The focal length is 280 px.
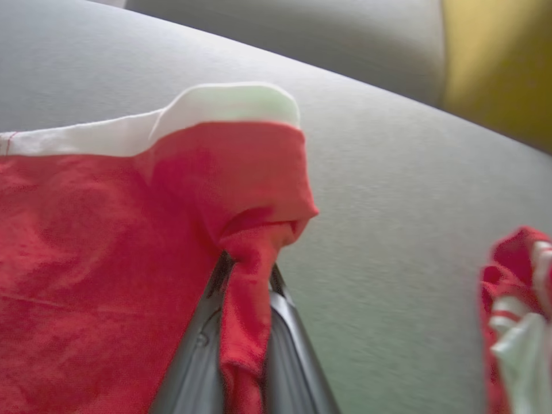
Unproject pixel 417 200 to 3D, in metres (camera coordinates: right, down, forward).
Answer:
(0.111, -0.005, 0.240)

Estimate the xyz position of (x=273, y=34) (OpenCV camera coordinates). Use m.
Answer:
(-0.003, -0.266, 0.434)

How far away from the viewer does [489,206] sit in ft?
0.845

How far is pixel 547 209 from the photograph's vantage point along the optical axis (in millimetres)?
277

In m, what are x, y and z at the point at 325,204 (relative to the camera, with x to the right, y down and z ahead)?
(0.035, -0.001, 0.211)

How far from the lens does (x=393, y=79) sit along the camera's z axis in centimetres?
45.3

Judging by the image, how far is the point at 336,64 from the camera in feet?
1.448

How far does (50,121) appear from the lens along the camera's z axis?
185 mm

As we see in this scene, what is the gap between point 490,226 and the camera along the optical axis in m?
0.244

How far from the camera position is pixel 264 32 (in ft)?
1.424

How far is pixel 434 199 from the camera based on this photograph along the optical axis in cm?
24.5

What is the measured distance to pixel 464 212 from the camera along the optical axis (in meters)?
0.246
